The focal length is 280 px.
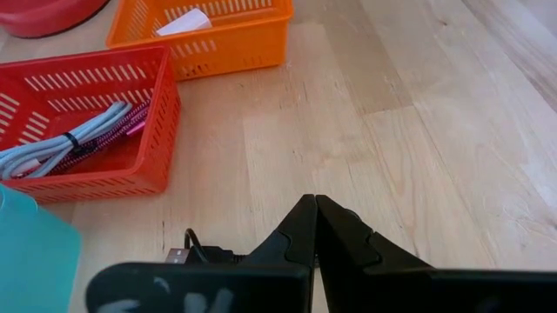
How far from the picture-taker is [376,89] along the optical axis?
0.243 metres

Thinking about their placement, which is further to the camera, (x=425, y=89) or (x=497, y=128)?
(x=425, y=89)

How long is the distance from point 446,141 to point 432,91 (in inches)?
1.94

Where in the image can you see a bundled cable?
(60, 149)

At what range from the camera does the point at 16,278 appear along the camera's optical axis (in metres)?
0.149

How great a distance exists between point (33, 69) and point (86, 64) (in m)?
0.045

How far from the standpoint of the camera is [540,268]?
0.164 meters

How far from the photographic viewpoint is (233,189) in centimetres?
21.1

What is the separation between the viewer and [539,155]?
198 mm

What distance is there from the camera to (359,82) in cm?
24.8

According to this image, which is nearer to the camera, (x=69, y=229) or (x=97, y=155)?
(x=69, y=229)

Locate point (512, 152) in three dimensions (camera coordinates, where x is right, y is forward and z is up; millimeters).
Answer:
(167, 201, 5)

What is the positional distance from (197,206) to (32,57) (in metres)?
0.295

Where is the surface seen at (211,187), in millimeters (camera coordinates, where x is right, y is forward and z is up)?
(-52, 214, -21)

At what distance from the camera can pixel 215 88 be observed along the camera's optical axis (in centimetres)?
26.4

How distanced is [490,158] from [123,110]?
29.3 centimetres

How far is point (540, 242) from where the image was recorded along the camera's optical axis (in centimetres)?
17.1

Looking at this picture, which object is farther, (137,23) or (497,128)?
(137,23)
